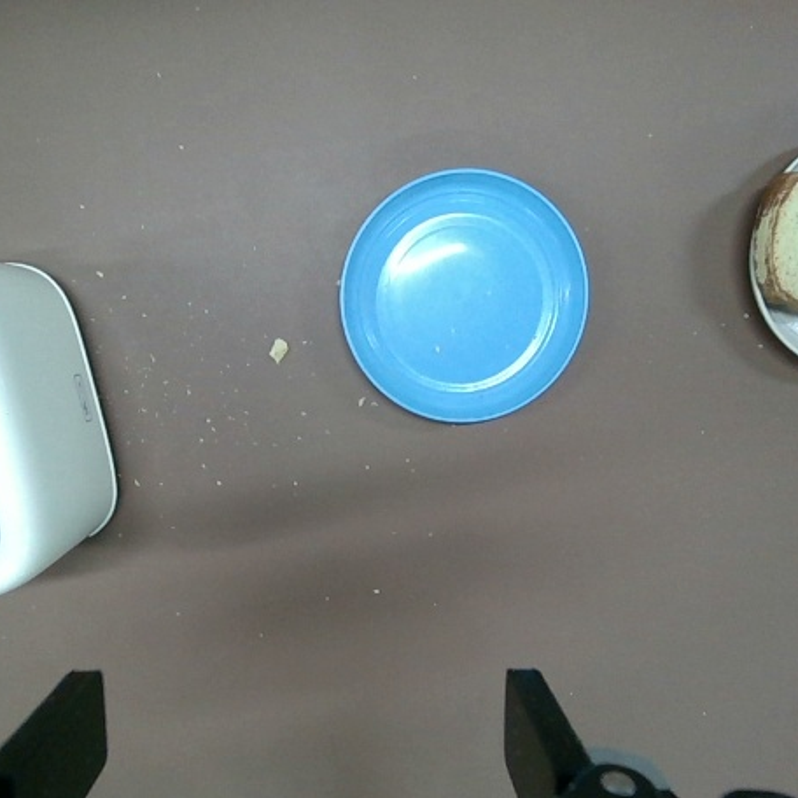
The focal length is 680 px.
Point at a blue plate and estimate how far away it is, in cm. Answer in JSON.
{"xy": [462, 280], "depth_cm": 55.2}
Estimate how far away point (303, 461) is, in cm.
57.9
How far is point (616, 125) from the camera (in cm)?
54.4
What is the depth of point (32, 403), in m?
0.44
